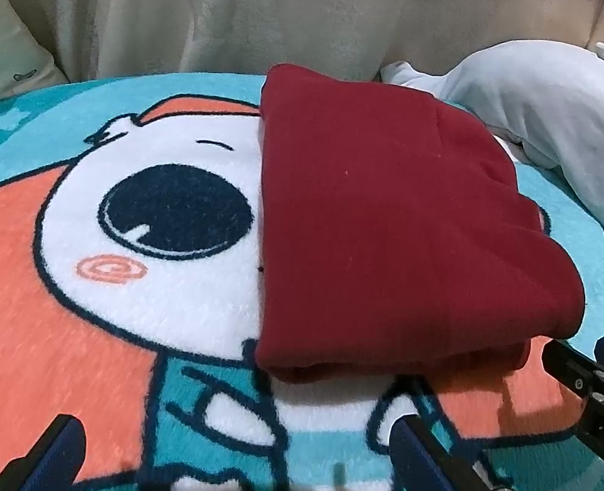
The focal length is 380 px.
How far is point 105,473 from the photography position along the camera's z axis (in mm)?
145

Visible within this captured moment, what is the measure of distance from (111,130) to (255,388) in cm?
27.9

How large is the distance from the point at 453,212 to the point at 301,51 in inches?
13.66

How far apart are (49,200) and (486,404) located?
35.5 centimetres

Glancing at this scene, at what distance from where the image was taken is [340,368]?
0.202 metres

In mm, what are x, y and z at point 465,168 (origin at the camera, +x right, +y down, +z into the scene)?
(107, -53, 226)

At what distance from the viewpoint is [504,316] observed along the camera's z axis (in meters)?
0.149

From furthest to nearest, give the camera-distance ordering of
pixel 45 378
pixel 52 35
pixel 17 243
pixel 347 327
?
pixel 52 35, pixel 17 243, pixel 45 378, pixel 347 327

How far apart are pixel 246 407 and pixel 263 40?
419mm

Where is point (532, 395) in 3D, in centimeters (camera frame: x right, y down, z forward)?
(16.7, 9.4, 21.4)

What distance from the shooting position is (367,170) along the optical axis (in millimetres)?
202

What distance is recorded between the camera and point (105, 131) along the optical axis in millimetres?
318

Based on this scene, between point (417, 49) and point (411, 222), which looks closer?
point (411, 222)

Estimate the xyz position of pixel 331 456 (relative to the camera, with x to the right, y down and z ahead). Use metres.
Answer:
(0.019, 0.108, 0.174)

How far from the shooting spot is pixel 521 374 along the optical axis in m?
0.223

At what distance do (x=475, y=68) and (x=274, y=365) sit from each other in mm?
432

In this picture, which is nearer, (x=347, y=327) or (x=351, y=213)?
(x=347, y=327)

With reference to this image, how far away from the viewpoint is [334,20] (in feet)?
1.314

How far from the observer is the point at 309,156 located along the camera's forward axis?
0.211 m

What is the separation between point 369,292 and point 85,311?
0.168 meters

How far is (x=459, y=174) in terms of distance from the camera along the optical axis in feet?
0.718

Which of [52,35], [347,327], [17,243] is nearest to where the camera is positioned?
[347,327]

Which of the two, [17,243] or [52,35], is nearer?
[17,243]
